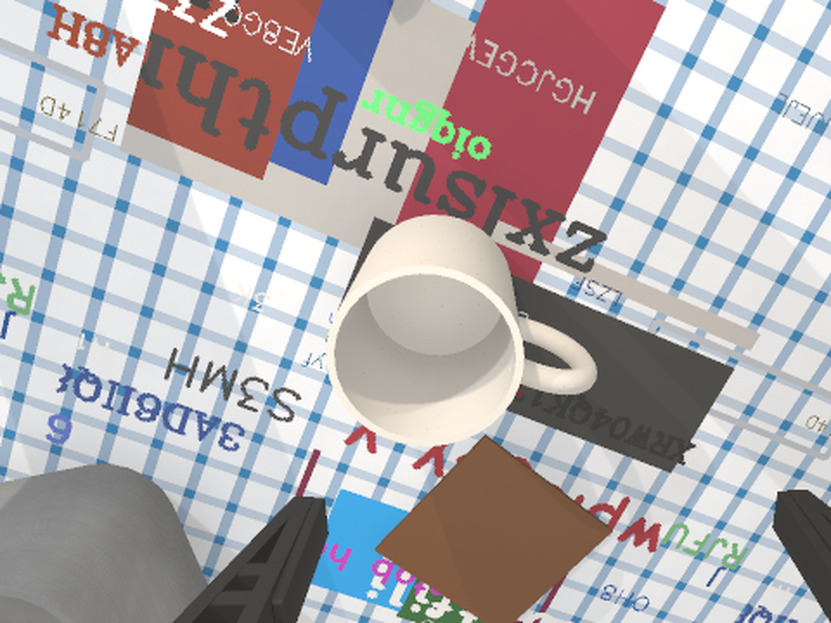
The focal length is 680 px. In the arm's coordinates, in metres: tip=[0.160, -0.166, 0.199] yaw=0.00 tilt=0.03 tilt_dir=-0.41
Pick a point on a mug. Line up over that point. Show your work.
Mug: pixel (440, 336)
Going straight down, the gripper lands at: (505, 249)
Gap right in the image ≈ -0.032 m
Gap up in the image ≈ -0.041 m
Image right, in the arm's axes = (cos(yaw), sin(yaw)) = (cos(0.00), sin(0.00)) = (1.000, 0.000)
Image up, in the arm's axes = (-sin(yaw), cos(yaw)) = (0.000, 1.000)
Move = gap right × image right + gap up × image up = -0.032 × (1.000, 0.000) + (-0.041) × (0.000, 1.000) = (-0.032, -0.041) m
Target = tip + move = (0.160, -0.166) + (-0.032, -0.041) = (0.128, -0.207) m
Length of the move = √((-0.032)² + (-0.041)²) = 0.052 m
Lined up already (within 0.02 m)? 0.052 ≥ 0.02, so no
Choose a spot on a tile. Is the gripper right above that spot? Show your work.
Tile: pixel (494, 535)
Going straight down, the gripper lands at: (505, 249)
Gap right in the image ≈ -0.008 m
Gap up in the image ≈ -0.158 m
Image right, in the arm's axes = (cos(yaw), sin(yaw)) = (cos(0.00), sin(0.00)) = (1.000, 0.000)
Image up, in the arm's axes = (-sin(yaw), cos(yaw)) = (0.000, 1.000)
Move = gap right × image right + gap up × image up = -0.008 × (1.000, 0.000) + (-0.158) × (0.000, 1.000) = (-0.008, -0.158) m
Target = tip + move = (0.160, -0.166) + (-0.008, -0.158) = (0.152, -0.324) m
Length of the move = √((-0.008)² + (-0.158)²) = 0.158 m
Lined up (within 0.02 m)? 0.158 ≥ 0.02, so no
